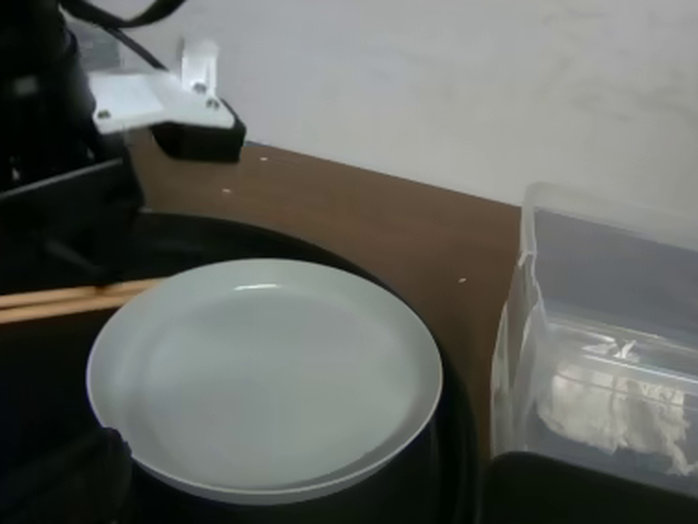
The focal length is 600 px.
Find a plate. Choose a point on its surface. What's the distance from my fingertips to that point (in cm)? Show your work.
Where the fingertips would meet: pixel (412, 462), depth ~ 9.5 cm
Plate: pixel (264, 381), depth ~ 33.8 cm
Ahead = object depth - fingertip depth = 33.8 - 9.5 = 24.3 cm
Right of the fingertips ~ -8.4 cm
Down from the fingertips ~ 4.4 cm
Straight-line distance = sqrt(ahead**2 + right**2 + down**2) = sqrt(24.3**2 + (-8.4)**2 + 4.4**2) = 26.1 cm
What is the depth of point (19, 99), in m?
0.260
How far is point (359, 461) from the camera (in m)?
0.298
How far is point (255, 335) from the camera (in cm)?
37.0
